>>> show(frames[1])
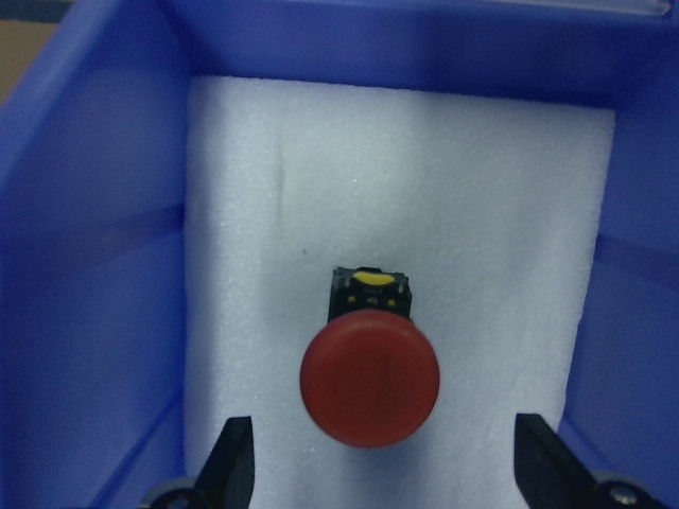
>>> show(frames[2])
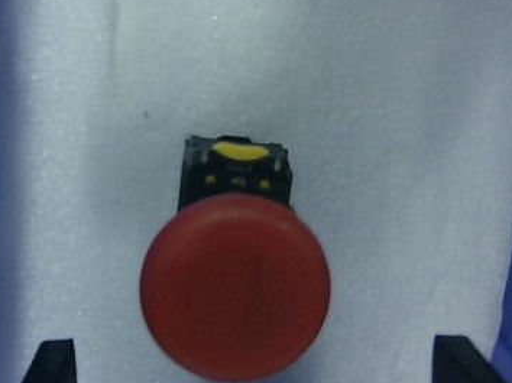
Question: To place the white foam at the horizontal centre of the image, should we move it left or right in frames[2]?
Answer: left

